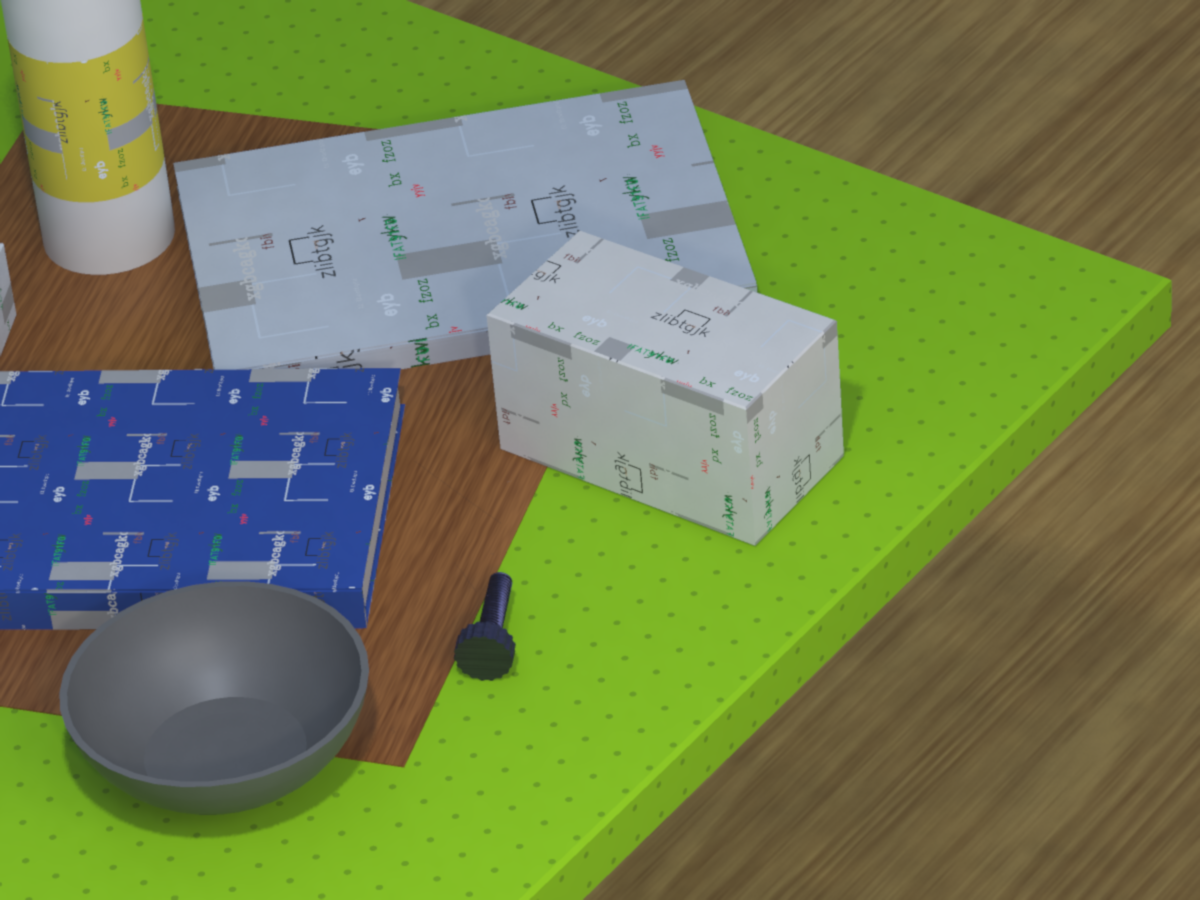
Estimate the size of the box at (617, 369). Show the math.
Physical span ≈ 15.8 cm
Opposite edges: (487, 323), (842, 449)
Span in pixels = √((842 - 487)² + (449 - 323)²) = 377 px
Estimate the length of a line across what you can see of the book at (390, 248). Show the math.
Physical span ≈ 23.9 cm
Opposite edges: (196, 280), (724, 194)
Span in pixels = √((724 - 196)² + (280 - 194)²) = 535 px
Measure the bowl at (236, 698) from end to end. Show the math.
Physical span ≈ 12.0 cm
Opposite edges: (60, 698), (363, 698)
Span in pixels = 363 - 60 = 303 px
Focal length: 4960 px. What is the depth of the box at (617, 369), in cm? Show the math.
Distance = focal length · physical span / span in pixels = 4960 · 15.8 / 377 = 207.9 cm
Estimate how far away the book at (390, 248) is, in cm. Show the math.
Distance = focal length · physical span / span in pixels = 4960 · 23.9 / 535 = 221.6 cm
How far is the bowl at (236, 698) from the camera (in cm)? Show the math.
Distance = focal length · physical span / span in pixels = 4960 · 12.0 / 303 = 196.4 cm
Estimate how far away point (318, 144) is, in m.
2.27
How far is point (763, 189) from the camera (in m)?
2.25
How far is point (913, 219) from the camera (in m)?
2.22
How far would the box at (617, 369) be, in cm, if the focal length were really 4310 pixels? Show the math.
Distance = focal length · physical span / span in pixels = 4310 · 15.8 / 377 = 180.6 cm
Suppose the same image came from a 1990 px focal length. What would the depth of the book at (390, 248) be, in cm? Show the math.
Distance = focal length · physical span / span in pixels = 1990 · 23.9 / 535 = 88.9 cm
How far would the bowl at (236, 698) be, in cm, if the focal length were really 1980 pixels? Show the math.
Distance = focal length · physical span / span in pixels = 1980 · 12.0 / 303 = 78.4 cm
